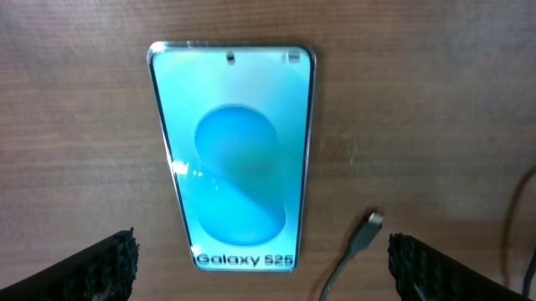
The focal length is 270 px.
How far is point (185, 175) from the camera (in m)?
0.14
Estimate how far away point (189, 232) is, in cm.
16.6
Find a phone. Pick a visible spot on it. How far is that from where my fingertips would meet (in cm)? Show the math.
Where the fingertips would meet: pixel (265, 247), depth ≈ 9.5 cm
Phone: pixel (233, 88), depth ≈ 11.9 cm
Forward = object depth - fingertip depth = 11.9 - 9.5 = 2.4 cm
Right of the fingertips ≈ -1.4 cm
Down from the fingertips ≈ -6.2 cm
Straight-line distance = sqrt(forward^2 + right^2 + down^2) = sqrt(2.4^2 + (-1.4)^2 + (-6.2)^2) = 6.8 cm
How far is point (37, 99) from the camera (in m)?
0.13
